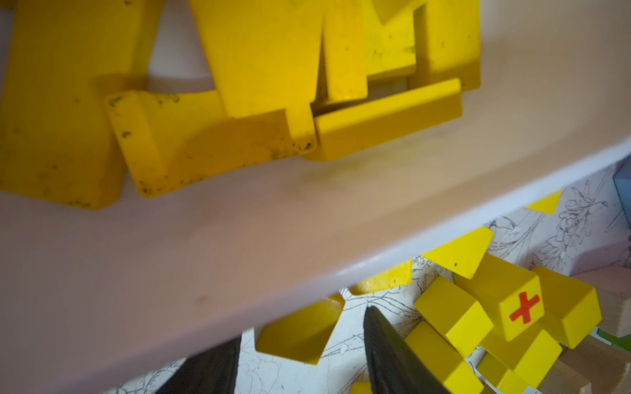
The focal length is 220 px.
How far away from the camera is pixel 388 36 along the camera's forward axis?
0.293ft

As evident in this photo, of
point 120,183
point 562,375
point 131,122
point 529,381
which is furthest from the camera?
point 562,375

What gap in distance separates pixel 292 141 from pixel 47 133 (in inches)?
2.95

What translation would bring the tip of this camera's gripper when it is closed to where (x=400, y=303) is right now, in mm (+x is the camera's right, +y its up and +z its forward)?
(59, -14, 41)

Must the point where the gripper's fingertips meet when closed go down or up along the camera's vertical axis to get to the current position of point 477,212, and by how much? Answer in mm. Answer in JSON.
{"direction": "up", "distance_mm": 46}

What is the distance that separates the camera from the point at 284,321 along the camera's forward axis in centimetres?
8.7

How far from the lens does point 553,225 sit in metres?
0.160

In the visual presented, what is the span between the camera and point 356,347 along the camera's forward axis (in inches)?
5.26

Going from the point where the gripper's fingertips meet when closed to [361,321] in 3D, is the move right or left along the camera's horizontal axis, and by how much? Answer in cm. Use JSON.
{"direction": "right", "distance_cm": 3.4}

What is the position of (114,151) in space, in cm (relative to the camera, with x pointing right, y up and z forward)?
(-6.5, 1.4, 7.6)

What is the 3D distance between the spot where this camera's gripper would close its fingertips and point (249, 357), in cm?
4.8

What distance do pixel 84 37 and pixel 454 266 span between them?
17.8cm

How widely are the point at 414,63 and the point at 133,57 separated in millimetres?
106

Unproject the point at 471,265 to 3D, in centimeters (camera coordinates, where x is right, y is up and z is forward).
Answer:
(9.5, -3.8, 12.5)

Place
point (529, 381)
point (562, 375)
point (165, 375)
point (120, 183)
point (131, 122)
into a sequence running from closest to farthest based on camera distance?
point (131, 122) → point (120, 183) → point (165, 375) → point (529, 381) → point (562, 375)

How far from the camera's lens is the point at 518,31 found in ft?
0.326

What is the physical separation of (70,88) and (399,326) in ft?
0.607

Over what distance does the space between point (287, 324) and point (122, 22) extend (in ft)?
0.362

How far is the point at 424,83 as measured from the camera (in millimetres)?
97

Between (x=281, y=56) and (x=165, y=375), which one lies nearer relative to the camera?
(x=281, y=56)

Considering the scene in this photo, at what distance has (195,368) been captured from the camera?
6.3 cm

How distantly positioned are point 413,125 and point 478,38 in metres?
0.061

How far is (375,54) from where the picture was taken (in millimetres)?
89

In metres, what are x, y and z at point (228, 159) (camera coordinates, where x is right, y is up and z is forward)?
(-0.028, 0.012, 0.083)

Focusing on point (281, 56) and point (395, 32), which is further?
point (395, 32)

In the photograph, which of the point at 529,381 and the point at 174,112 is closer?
the point at 174,112

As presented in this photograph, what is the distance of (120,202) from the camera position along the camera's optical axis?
0.085 meters
